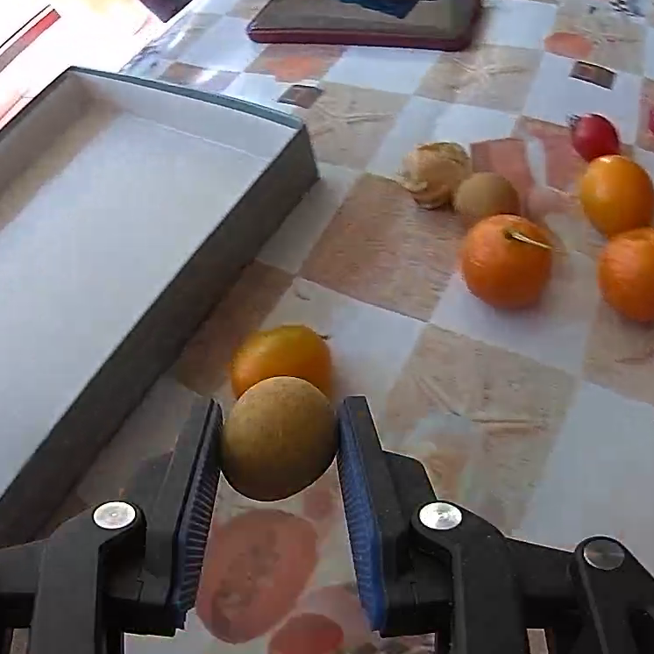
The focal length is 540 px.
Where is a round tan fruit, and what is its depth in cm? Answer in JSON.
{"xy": [280, 428], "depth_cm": 10.6}
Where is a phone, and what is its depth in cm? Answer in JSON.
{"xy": [305, 12], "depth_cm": 35.8}
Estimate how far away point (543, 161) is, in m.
0.231
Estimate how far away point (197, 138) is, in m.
0.307
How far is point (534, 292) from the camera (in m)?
0.181
